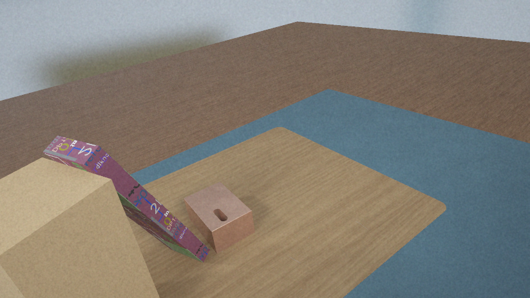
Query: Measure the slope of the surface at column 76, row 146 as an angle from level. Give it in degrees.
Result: 23°
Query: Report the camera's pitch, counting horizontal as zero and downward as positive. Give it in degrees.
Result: 30°
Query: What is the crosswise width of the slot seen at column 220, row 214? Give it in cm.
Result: 1.0 cm
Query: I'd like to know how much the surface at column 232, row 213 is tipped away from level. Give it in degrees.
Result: 0°
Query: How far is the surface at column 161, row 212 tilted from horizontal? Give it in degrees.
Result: 90°
